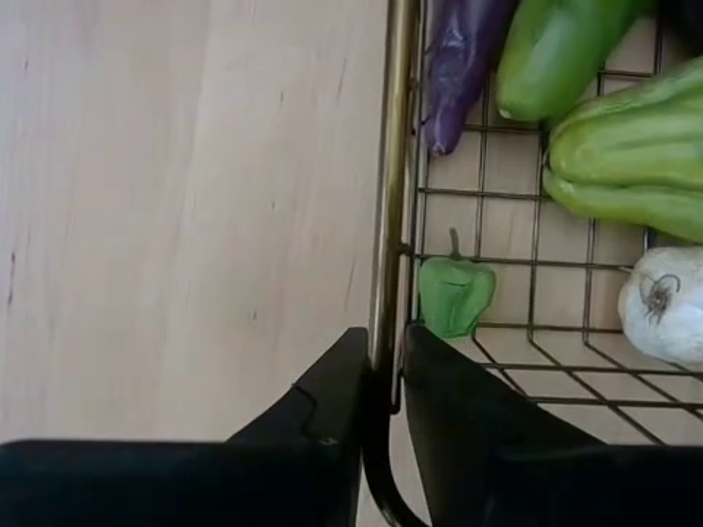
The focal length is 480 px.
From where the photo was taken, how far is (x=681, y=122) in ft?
0.528

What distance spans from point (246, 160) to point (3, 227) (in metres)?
0.104

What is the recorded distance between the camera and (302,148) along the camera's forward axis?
20.1cm

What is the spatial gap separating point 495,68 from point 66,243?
0.636ft

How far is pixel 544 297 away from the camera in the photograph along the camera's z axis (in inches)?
8.27

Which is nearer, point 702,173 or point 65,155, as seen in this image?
point 702,173

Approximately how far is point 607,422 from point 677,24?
0.178 meters

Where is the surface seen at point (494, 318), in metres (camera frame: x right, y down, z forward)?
(0.062, 0.024, 0.209)

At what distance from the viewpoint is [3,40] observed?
0.191 meters

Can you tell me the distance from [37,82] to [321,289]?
5.72 inches

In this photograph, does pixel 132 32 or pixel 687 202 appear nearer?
pixel 687 202

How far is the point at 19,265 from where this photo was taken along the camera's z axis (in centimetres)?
19.3

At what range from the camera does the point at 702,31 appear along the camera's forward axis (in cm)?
18.8

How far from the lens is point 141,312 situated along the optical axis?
0.197 metres

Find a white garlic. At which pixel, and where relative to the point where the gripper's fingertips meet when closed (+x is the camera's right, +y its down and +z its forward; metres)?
(690, 305), offset (0.117, -0.005, 0.065)

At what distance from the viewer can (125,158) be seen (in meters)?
0.195

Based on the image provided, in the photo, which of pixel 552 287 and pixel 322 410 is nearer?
pixel 322 410

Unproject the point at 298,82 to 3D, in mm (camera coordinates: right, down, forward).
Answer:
(-23, -76, 200)
